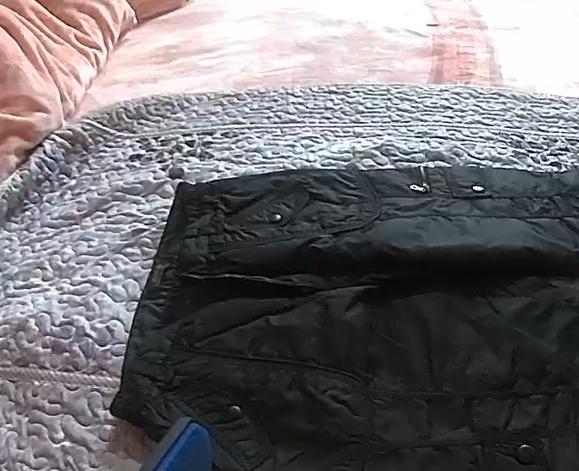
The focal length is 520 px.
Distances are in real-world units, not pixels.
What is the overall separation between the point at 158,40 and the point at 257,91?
50.1 cm

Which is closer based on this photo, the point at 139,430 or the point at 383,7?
the point at 139,430

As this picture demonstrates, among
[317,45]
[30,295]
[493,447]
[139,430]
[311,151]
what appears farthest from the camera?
[317,45]

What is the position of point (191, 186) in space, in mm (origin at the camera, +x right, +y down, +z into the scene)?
(-133, -65, 688)

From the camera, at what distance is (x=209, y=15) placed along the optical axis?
1.388 metres

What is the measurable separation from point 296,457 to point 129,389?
0.182 meters

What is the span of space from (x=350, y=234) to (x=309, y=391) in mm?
198

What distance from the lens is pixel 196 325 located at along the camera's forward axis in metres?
0.538

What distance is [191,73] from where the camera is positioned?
1070 mm

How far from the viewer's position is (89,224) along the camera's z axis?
2.322 feet

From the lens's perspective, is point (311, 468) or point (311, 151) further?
point (311, 151)

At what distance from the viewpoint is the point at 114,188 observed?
757mm

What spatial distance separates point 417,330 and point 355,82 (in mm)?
604

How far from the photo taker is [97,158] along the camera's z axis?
837 mm

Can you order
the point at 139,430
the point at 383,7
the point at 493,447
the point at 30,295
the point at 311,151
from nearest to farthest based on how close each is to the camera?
the point at 493,447, the point at 139,430, the point at 30,295, the point at 311,151, the point at 383,7

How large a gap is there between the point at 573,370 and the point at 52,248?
667mm

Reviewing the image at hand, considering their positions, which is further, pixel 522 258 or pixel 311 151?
pixel 311 151

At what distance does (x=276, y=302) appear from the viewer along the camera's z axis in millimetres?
543

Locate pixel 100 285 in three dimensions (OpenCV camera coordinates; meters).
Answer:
(-0.239, 0.057, 0.616)

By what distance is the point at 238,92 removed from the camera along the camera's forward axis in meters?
0.956

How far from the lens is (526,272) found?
0.526m

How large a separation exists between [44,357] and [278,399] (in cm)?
29.3

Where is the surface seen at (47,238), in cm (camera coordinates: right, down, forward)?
(-35.6, -0.1, 69.8)
